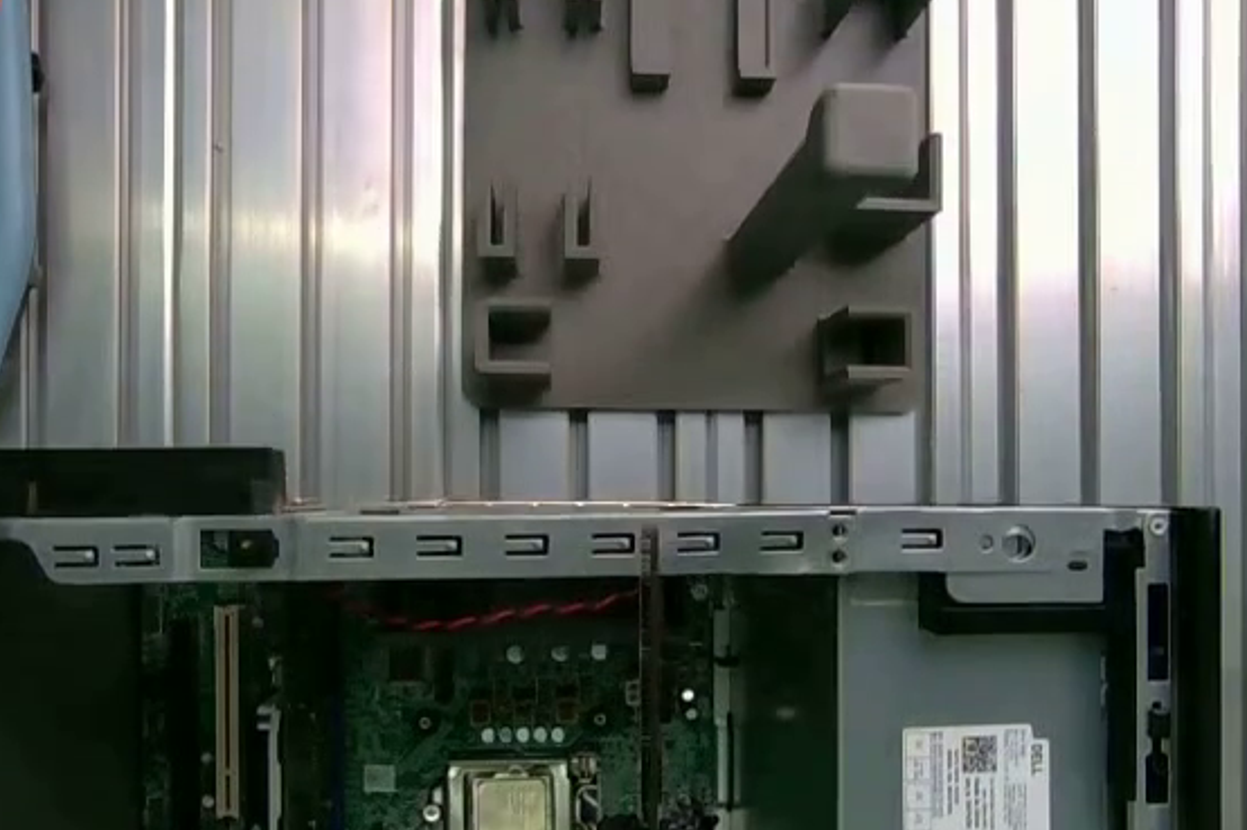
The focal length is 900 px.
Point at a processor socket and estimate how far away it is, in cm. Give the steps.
Location: (509, 808)
Edges: (446, 813), (570, 813)
Apparent size = 570 - 446 = 124 px
Actual size ~ 5.2 cm
Depth = focal length * actual size / apparent size = 900 * 5.2 / 124 = 37.7 cm
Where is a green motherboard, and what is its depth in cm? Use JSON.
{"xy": [359, 774], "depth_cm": 37.9}
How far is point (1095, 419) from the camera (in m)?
0.411
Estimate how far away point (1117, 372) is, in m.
0.411
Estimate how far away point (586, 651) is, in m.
0.385
